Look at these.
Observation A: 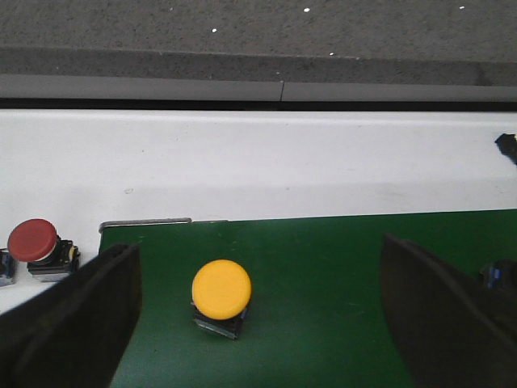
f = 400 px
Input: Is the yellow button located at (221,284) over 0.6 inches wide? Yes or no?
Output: yes
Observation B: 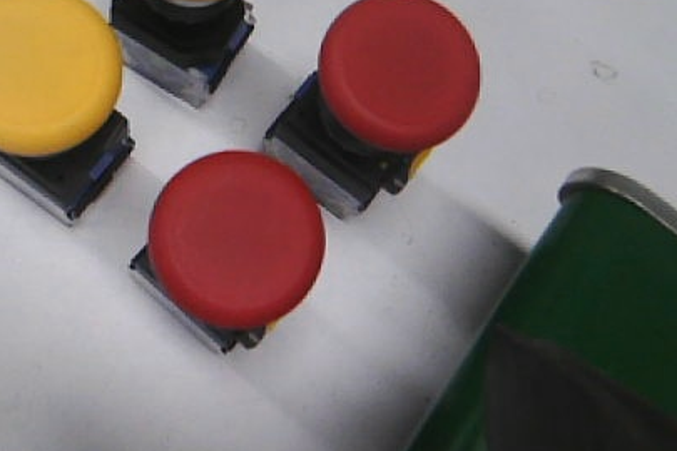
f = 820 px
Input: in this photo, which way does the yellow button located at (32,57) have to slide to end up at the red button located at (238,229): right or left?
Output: right
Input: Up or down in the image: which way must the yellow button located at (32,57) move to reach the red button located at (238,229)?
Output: down
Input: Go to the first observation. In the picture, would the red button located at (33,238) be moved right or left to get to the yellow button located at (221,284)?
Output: right
